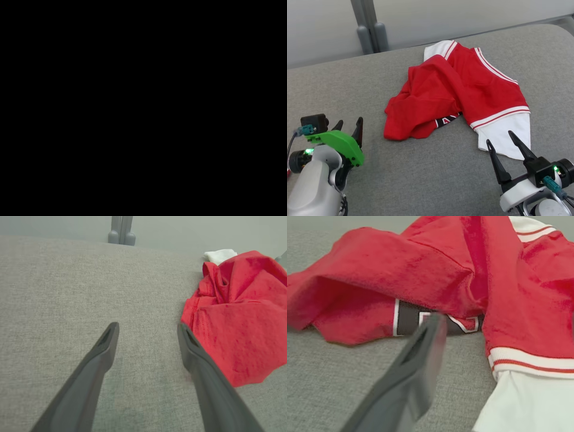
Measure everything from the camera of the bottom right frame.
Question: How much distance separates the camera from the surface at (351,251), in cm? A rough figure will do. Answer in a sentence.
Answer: The surface at (351,251) appears at a camera distance of 24 cm.

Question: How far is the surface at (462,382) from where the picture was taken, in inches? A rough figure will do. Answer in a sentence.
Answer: The depth of the surface at (462,382) is 9 in.

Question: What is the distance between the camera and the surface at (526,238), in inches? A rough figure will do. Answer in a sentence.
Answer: The surface at (526,238) is at a depth of 15 in.

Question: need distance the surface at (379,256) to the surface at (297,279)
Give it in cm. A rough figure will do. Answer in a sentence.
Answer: The 3D distance between the surface at (379,256) and the surface at (297,279) comes to 9 cm.

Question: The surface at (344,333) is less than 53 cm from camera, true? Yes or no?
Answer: Yes

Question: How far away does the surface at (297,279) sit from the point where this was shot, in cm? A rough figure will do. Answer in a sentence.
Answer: From where the picture was taken, the surface at (297,279) is about 30 cm away.

